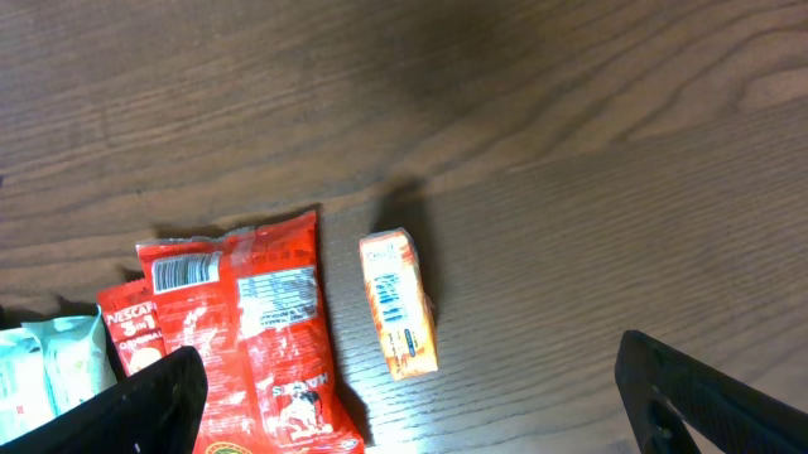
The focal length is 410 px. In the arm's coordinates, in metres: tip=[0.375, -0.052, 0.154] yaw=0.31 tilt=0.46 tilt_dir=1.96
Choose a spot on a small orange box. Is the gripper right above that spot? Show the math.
Small orange box: pixel (394, 289)
Going straight down, the gripper lands at: (409, 300)
Gap right in the picture: about -0.008 m
Gap up in the picture: about 0.006 m
Picture right, in the arm's axes = (cos(yaw), sin(yaw)) = (cos(0.31), sin(0.31)) = (0.952, 0.305)
Picture up, in the arm's axes = (-sin(yaw), cos(yaw)) = (-0.305, 0.952)
Move = gap right * picture right + gap up * picture up = -0.008 * (0.952, 0.305) + 0.006 * (-0.305, 0.952) = (-0.009, 0.003) m
Target = tip + move = (0.375, -0.052) + (-0.009, 0.003) = (0.366, -0.049) m
Distance to move = sqrt((-0.009)^2 + 0.003^2) = 0.009 m
Lined up (within 0.02 m)? 0.009 < 0.02, so yes
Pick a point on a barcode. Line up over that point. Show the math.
Barcode: pixel (190, 270)
Going straight down, the gripper lands at: (409, 300)
Gap right in the picture: about -0.127 m
Gap up in the picture: about 0.012 m
Picture right, in the arm's axes = (cos(yaw), sin(yaw)) = (cos(0.31), sin(0.31)) = (0.952, 0.305)
Picture up, in the arm's axes = (-sin(yaw), cos(yaw)) = (-0.305, 0.952)
Move = gap right * picture right + gap up * picture up = -0.127 * (0.952, 0.305) + 0.012 * (-0.305, 0.952) = (-0.125, -0.027) m
Target = tip + move = (0.375, -0.052) + (-0.125, -0.027) = (0.250, -0.079) m
Distance to move = sqrt((-0.125)^2 + (-0.027)^2) = 0.128 m
Lined up before moving (within 0.02 m)? 0.128 >= 0.02, so no
